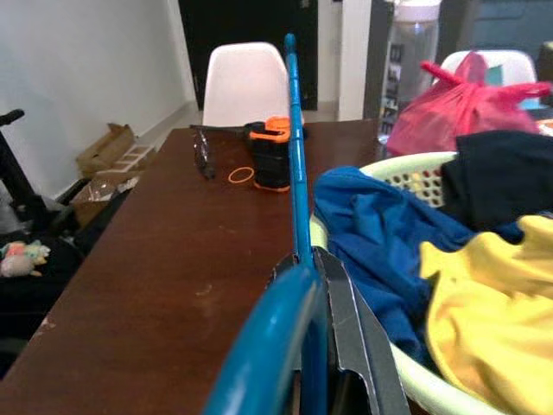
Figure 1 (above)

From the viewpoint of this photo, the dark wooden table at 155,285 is 346 mm away.
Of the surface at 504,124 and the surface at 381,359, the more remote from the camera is the surface at 504,124.
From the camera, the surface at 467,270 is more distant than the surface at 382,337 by 212 mm.
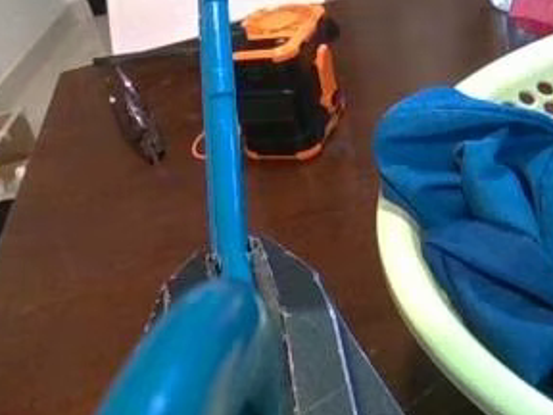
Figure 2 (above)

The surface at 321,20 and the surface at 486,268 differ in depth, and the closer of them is the surface at 486,268.
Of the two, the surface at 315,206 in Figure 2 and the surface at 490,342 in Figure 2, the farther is the surface at 315,206 in Figure 2.
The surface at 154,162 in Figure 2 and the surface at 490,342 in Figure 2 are 342 mm apart.
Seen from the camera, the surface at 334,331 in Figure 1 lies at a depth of 73 mm.
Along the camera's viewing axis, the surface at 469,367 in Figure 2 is 224 mm out.
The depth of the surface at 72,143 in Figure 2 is 618 mm.
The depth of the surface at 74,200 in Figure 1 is 1446 mm.
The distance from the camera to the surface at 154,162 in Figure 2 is 556 mm.
